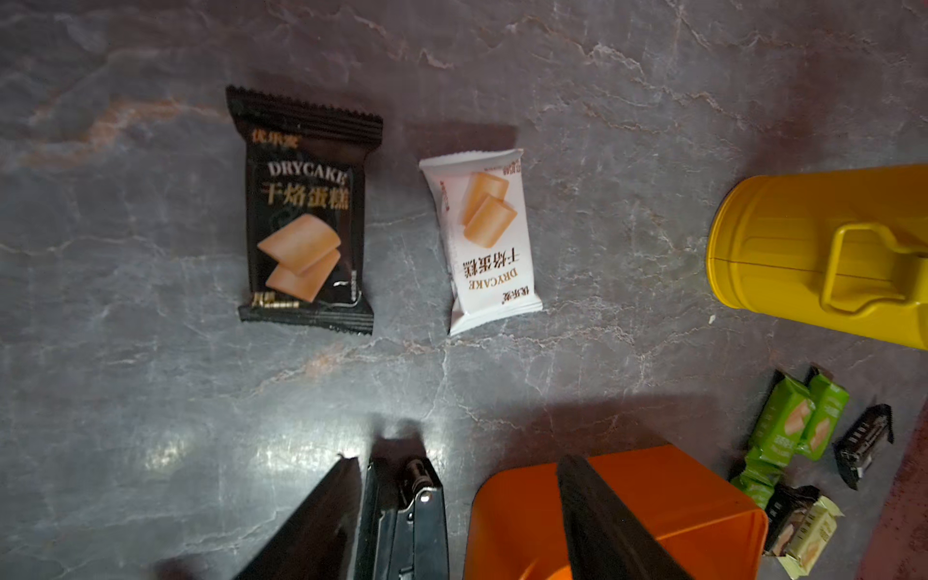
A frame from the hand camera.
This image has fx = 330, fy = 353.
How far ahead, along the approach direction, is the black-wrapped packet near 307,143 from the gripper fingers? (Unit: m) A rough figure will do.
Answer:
0.07 meters or so.
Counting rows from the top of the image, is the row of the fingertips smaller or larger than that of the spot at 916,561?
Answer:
The row number is smaller for the fingertips.
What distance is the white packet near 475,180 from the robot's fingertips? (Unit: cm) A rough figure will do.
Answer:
About 11 centimeters straight-line.
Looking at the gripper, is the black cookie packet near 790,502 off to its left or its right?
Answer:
From what I can see, right.
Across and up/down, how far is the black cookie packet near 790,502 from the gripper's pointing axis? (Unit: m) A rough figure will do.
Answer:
Shift 0.31 meters right and 0.22 meters down.
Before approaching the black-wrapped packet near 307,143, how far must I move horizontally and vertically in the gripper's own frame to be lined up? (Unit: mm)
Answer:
Shift 58 millimeters left and 78 millimeters up.
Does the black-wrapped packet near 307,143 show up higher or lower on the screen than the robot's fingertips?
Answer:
The black-wrapped packet near 307,143 is higher in the frame.
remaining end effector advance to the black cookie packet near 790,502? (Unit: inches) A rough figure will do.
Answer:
Estimated 5 inches.
